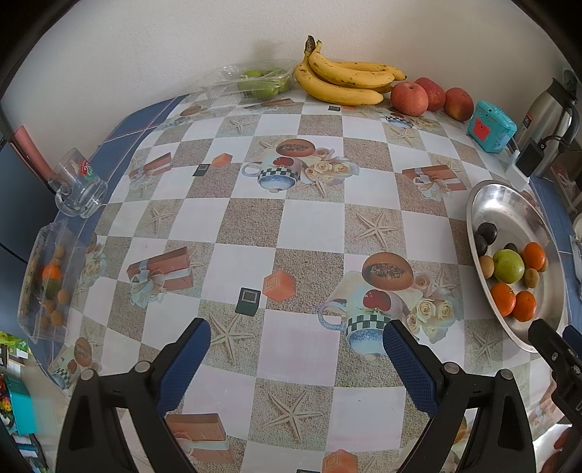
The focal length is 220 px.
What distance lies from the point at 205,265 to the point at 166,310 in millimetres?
66

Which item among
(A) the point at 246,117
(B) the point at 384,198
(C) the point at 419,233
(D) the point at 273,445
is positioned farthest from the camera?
(A) the point at 246,117

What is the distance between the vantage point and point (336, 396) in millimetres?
160

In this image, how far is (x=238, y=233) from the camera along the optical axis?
23.2 cm

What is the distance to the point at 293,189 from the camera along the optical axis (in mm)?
253

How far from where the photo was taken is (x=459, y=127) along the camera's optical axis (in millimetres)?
314

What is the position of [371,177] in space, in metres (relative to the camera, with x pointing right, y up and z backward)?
(0.096, 0.098, -0.255)

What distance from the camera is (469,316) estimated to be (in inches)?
6.89

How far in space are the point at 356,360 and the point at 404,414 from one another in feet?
0.243

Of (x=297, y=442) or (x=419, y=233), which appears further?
(x=419, y=233)

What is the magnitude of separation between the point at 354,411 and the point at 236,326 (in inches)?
5.13

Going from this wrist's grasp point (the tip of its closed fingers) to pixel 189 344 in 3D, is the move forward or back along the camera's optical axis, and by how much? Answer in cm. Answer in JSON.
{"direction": "back", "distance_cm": 4.5}

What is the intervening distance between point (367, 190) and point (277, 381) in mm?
225

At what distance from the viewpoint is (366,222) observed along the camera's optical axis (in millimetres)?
228

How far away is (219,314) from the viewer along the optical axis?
196 mm

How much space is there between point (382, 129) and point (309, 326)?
1.020 ft

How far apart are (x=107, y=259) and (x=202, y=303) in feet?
0.595

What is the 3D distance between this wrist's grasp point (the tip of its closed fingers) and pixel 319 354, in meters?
0.070

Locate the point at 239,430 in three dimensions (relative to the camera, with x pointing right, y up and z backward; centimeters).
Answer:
(-4.9, -15.4, -14.9)

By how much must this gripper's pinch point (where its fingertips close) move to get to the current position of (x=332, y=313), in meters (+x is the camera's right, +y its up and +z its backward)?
(0.033, -0.016, -0.059)

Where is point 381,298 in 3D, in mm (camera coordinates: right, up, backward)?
(80, -39, -192)

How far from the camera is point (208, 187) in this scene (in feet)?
0.872

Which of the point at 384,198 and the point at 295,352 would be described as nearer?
the point at 295,352

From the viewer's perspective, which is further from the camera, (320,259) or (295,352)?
(320,259)

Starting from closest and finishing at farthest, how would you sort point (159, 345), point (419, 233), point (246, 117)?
point (159, 345)
point (419, 233)
point (246, 117)

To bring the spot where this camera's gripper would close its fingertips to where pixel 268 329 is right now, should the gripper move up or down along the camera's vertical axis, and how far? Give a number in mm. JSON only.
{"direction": "down", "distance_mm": 29}

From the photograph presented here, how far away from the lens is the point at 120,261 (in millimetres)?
229
